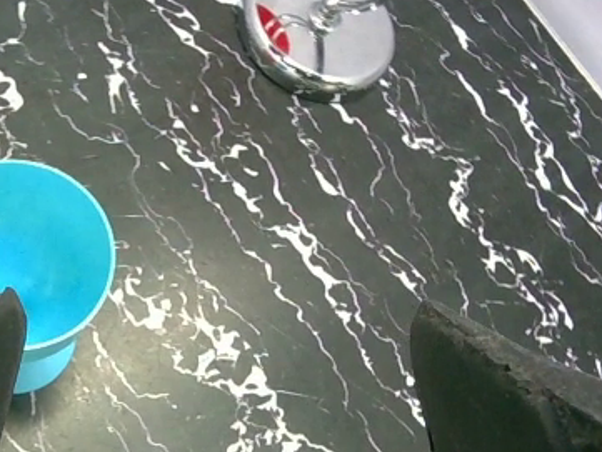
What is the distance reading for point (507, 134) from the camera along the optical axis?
640 millimetres

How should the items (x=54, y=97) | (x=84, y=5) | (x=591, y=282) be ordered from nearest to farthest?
(x=54, y=97), (x=84, y=5), (x=591, y=282)

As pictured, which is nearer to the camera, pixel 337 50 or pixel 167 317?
pixel 167 317

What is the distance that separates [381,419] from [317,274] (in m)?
0.115

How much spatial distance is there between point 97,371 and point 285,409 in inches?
5.21

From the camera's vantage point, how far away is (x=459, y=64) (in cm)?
64.9

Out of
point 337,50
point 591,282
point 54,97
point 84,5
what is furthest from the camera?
point 591,282

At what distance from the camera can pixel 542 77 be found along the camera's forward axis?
68.9 centimetres

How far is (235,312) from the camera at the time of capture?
1.530ft

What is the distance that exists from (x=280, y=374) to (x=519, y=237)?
26.1cm

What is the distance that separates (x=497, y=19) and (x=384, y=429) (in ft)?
1.447

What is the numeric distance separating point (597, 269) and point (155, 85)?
1.386 feet

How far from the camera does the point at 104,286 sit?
0.926ft

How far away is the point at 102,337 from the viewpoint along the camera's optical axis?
1.383 ft

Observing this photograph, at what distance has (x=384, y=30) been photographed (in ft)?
1.973

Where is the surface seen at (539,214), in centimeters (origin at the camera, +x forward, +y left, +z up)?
(61.6, -21.2, 1.0)

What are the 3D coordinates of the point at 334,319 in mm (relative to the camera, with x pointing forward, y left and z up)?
(495, -24, -70)

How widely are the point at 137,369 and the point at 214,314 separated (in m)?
0.067

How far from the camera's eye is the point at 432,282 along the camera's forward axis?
54.3 centimetres

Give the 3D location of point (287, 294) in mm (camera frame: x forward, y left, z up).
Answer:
(488, 11, -51)

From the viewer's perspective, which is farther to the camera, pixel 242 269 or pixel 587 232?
pixel 587 232

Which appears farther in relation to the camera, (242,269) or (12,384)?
(242,269)

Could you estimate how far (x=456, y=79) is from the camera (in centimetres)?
64.0
